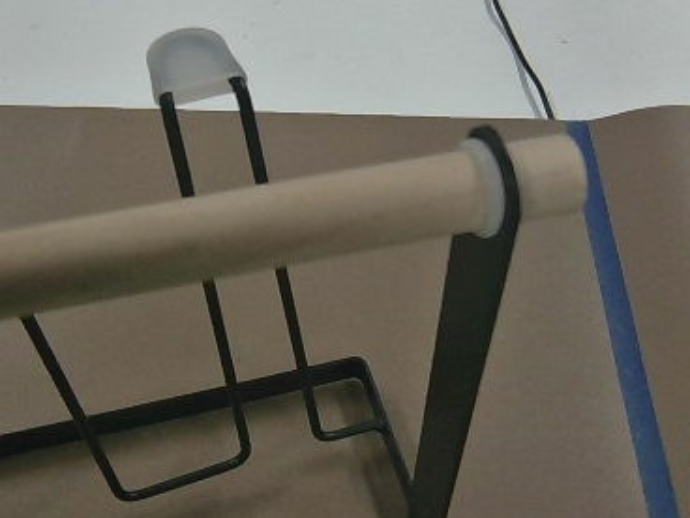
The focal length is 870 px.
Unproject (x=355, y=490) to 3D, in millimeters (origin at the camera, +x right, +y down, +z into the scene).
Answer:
(3, 78, 297)

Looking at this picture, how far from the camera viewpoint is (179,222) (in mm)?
137

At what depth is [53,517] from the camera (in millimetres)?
287

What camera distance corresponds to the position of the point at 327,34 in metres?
0.611

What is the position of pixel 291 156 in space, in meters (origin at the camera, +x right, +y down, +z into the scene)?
(-0.024, -0.046, 0.392)

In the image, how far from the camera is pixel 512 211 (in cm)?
14.3

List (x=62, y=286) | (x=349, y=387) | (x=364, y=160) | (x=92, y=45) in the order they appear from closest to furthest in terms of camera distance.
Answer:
(x=62, y=286) → (x=349, y=387) → (x=364, y=160) → (x=92, y=45)

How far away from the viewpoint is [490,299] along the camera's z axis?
159 mm

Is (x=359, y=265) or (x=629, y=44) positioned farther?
(x=629, y=44)

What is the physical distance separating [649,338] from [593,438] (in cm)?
5.0

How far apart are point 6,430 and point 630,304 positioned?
0.786 feet

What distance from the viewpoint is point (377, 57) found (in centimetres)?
59.8

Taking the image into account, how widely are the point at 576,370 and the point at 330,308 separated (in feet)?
0.310

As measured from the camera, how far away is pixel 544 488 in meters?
0.301

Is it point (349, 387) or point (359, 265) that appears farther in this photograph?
point (359, 265)

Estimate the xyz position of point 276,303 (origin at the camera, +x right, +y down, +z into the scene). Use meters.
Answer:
(-0.027, 0.017, 0.342)

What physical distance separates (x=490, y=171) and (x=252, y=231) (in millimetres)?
40

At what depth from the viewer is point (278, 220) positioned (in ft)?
0.455

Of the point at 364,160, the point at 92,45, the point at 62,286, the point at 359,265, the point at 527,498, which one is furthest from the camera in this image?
the point at 92,45

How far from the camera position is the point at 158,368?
0.323m

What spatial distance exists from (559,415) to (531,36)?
1.209 feet

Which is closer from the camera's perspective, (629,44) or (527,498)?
(527,498)

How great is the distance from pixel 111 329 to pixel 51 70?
1.032 ft
